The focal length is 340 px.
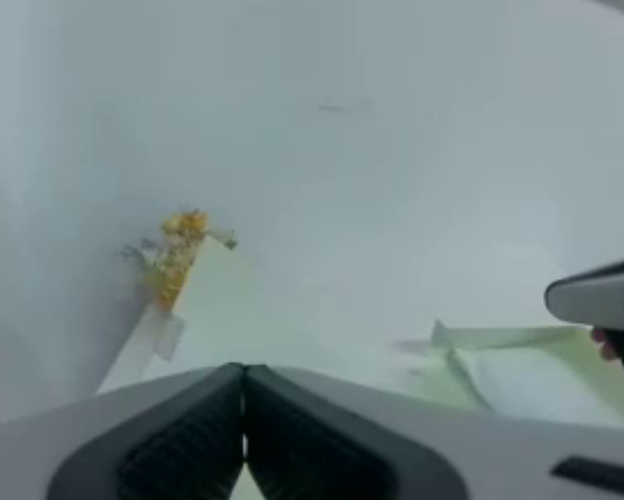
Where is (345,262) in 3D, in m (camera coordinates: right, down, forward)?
(0.060, 0.023, 0.635)

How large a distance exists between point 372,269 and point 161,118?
0.457m

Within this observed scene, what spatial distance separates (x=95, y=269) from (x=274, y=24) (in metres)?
0.547

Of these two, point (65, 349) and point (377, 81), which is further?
point (65, 349)

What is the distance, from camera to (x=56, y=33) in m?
0.414

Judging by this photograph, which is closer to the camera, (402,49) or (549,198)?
(402,49)

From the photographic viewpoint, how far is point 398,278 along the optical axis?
0.660 meters

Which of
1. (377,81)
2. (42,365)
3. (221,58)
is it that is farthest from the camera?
(42,365)

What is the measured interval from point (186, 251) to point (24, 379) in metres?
0.491

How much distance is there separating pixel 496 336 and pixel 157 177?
1.791 ft

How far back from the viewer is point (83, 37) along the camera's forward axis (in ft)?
1.404

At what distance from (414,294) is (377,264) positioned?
3.91 inches

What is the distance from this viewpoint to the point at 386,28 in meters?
0.505

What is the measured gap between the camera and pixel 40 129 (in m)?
0.467

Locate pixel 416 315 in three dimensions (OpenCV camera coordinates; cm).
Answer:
(17.0, 10.7, 57.2)

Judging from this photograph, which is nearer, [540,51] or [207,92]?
[207,92]

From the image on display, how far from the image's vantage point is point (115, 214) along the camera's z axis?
0.544 metres

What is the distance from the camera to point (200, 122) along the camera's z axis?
51.4 centimetres

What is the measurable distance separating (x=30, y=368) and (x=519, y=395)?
2.687 ft

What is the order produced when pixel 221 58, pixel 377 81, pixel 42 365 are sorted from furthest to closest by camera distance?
pixel 42 365
pixel 377 81
pixel 221 58

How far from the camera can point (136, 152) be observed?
0.513m

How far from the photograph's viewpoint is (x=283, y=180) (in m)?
0.568

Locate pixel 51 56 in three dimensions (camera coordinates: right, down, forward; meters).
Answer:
(-0.438, -0.331, 0.427)
